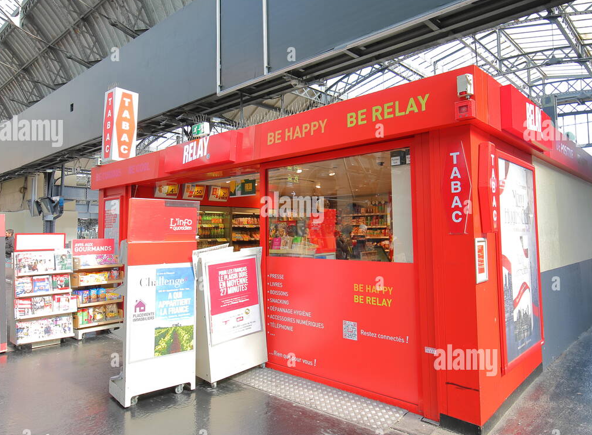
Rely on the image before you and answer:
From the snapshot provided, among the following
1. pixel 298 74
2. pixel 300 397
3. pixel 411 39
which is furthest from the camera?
pixel 298 74

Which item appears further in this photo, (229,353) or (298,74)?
(298,74)

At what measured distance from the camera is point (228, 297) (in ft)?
14.2

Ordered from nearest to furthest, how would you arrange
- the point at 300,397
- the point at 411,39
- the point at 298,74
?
the point at 300,397, the point at 411,39, the point at 298,74

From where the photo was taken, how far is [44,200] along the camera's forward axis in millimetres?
15032

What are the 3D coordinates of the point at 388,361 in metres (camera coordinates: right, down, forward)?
(0.91, 1.42, 3.67)

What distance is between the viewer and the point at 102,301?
6.65m

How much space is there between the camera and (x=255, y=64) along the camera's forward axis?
6.03 meters

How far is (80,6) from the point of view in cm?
1409

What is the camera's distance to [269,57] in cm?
579

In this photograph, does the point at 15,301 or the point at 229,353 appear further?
the point at 15,301

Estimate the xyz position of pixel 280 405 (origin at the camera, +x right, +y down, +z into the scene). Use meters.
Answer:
(-0.16, 1.85, 3.64)

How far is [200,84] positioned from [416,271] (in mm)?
5533

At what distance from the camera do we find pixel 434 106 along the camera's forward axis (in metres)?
3.27

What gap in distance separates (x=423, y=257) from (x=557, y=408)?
1.97m

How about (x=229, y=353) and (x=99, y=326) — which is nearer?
(x=229, y=353)

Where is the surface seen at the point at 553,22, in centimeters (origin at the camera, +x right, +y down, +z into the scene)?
(1052, -793, 1602)

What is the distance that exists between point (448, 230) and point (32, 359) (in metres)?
5.73

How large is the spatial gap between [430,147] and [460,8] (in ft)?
5.61

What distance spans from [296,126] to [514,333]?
3130 mm

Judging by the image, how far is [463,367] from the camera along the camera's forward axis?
10.2ft

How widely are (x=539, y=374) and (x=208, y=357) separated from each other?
150 inches

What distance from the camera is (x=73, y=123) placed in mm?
11674
